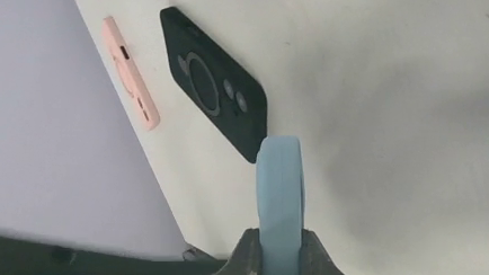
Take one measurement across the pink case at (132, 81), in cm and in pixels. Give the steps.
Physical size ≈ 15.0 cm
Opposite edges: (103, 20), (154, 126)
Size in pixels = √((154 − 103)² + (126 − 20)²) = 118 px
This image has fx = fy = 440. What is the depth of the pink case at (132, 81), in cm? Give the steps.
Distance from the camera = focal length × physical size ÷ size in pixels = 440 × 15.0 ÷ 118 = 55.9 cm
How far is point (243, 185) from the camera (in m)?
0.417
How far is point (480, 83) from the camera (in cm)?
15.9
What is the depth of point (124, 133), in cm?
83.7
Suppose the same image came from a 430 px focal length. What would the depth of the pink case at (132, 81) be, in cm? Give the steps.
Distance from the camera = focal length × physical size ÷ size in pixels = 430 × 15.0 ÷ 118 = 54.7 cm
